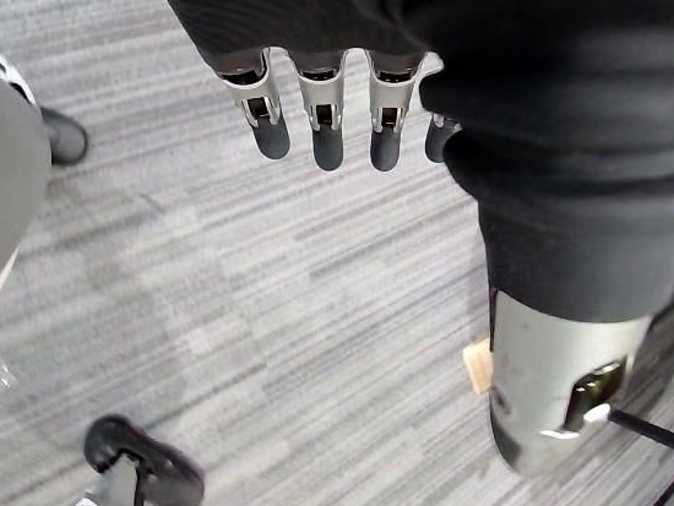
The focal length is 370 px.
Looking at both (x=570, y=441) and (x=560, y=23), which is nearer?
(x=560, y=23)

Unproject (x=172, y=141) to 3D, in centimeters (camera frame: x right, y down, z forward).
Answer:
(-22.3, -15.2, 53.0)

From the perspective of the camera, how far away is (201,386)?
57.5cm

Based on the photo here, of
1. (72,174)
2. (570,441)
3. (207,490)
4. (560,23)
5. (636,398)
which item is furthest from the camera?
(636,398)

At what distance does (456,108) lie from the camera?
0.061m

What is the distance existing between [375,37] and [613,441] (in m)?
1.255

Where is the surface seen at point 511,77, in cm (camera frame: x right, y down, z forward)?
(2.4, -2.4, 5.0)

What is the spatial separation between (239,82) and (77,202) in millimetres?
477

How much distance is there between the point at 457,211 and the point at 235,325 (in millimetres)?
452

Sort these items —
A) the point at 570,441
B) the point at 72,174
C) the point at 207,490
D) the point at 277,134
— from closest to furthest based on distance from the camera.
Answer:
1. the point at 570,441
2. the point at 277,134
3. the point at 72,174
4. the point at 207,490

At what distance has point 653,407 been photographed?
98.2 centimetres

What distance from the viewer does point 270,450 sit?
24.57 inches

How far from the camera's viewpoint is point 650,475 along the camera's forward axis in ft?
3.356

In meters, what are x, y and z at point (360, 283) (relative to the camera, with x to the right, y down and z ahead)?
(0.043, 0.054, 0.648)

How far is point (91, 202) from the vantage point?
0.508 meters

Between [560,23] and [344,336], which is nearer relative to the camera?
[560,23]

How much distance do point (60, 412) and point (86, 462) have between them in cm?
8.2

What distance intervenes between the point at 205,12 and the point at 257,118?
0.216ft

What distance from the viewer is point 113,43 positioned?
1.637 ft

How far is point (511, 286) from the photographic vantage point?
70mm

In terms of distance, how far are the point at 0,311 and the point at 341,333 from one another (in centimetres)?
45.3

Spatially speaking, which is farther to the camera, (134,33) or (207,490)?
(207,490)

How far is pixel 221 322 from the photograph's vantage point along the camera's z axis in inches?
22.61
